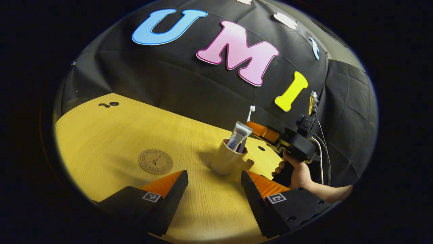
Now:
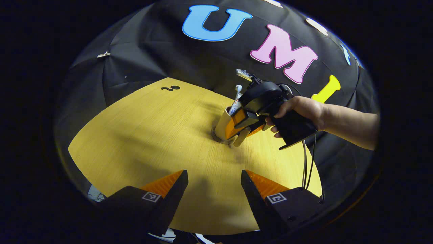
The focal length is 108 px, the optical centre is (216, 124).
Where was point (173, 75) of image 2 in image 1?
[118, 90]
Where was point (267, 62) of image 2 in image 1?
[217, 63]
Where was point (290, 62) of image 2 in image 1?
[245, 61]
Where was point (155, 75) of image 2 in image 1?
[102, 90]
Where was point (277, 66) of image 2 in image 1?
[230, 67]
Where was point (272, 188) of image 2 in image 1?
on the gripper
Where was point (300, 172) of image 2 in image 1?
hidden
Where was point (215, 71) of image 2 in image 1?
[157, 81]
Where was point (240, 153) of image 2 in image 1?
hidden
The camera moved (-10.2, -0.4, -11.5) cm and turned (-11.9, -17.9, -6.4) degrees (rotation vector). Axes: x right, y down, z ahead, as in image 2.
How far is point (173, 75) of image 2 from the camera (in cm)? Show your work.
Same point in image 1: (118, 90)
Lens distortion: too large to triangulate
Depth by eye ~ 54.7 cm
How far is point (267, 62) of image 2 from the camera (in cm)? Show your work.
Same point in image 1: (217, 63)
Lens distortion: too large to triangulate
Depth by eye ~ 41.5 cm
